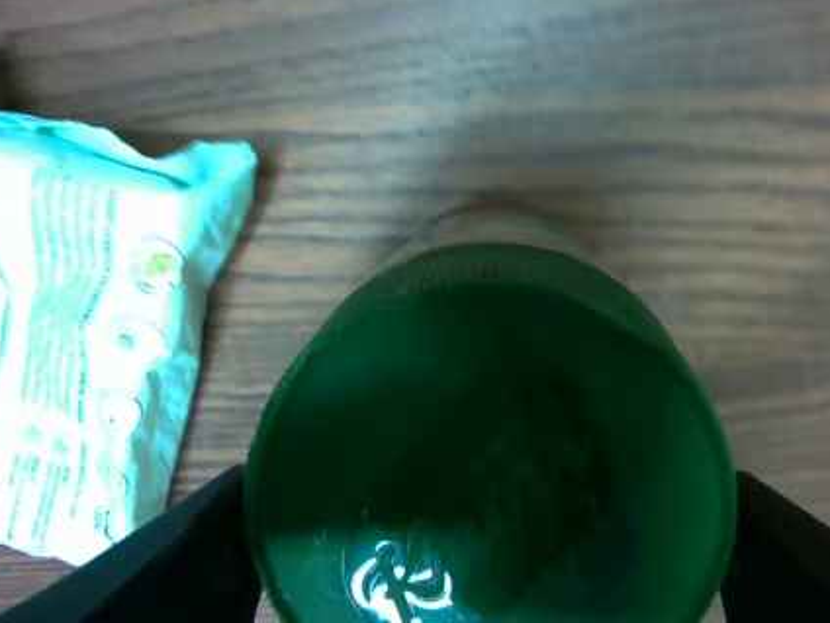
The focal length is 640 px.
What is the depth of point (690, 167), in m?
0.158
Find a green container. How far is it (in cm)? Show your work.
Location: (490, 482)
Edge pixels: (260, 420), (714, 417)
Apparent span = sqrt((714 - 260)**2 + (420 - 417)**2) = 454 px
Physical span ~ 5.4 cm
Distance from the camera = focal length * physical span / apparent span = 640 * 5.4 / 454 = 7.6 cm
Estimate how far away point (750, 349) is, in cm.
16.7
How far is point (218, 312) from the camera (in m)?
0.166
